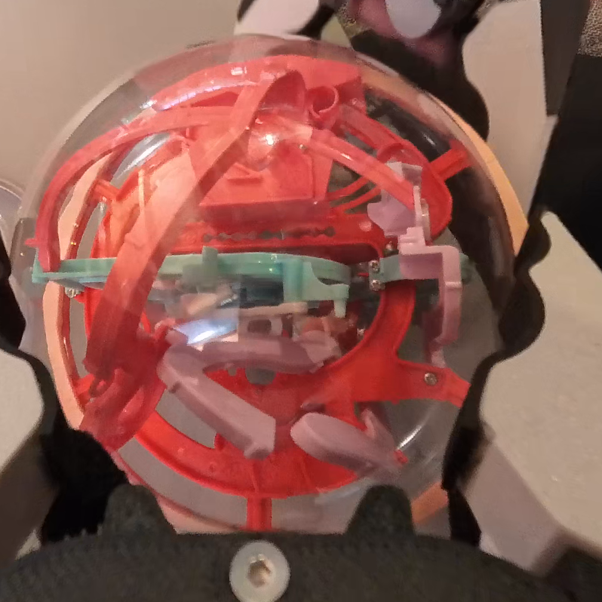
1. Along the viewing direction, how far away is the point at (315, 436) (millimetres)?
Approximately 115 millimetres.
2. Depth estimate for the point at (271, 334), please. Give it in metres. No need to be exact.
Approximately 0.12 metres.
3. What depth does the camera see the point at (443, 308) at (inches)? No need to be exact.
Approximately 5 inches.
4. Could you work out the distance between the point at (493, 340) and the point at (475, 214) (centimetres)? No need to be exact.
Approximately 3 centimetres.
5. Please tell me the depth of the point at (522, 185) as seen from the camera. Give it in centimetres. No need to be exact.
Approximately 17 centimetres.
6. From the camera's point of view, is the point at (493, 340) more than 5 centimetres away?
Yep.
